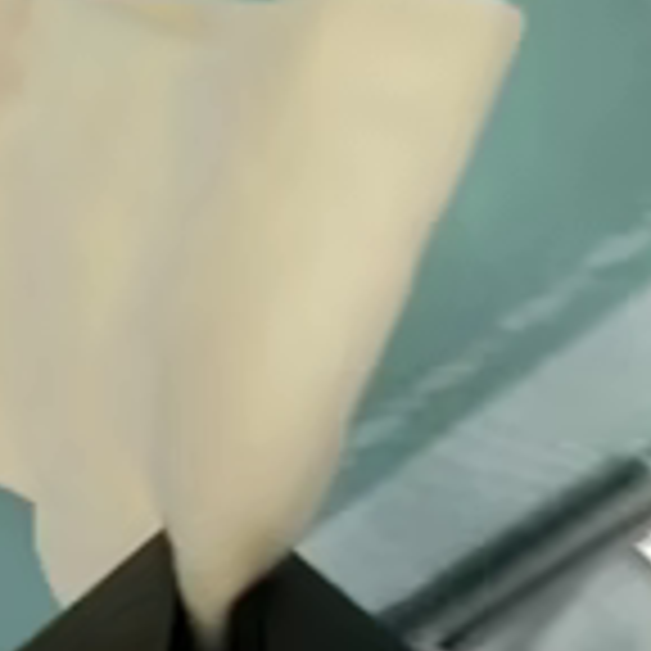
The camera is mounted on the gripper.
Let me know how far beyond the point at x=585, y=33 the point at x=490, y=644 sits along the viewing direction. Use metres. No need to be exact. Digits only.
0.07

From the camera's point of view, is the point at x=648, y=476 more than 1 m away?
No

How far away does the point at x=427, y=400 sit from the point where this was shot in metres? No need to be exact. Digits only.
0.41

